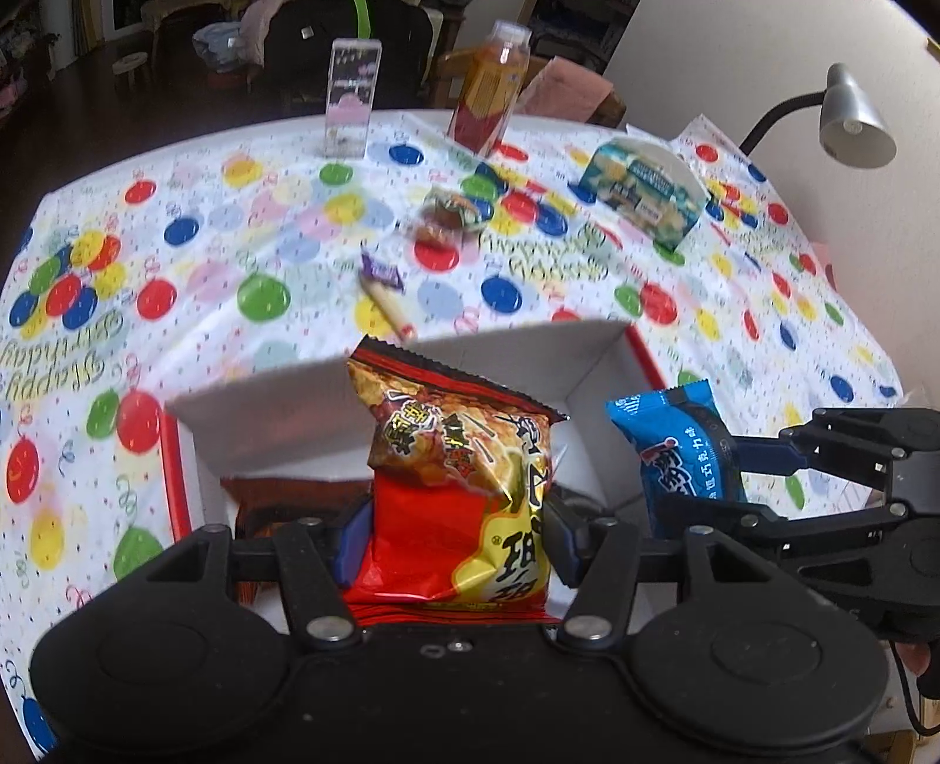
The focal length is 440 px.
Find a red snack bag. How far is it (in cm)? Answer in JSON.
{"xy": [458, 457], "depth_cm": 12.8}
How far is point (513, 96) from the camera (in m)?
0.43
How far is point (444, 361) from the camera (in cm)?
24.3
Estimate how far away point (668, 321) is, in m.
0.43
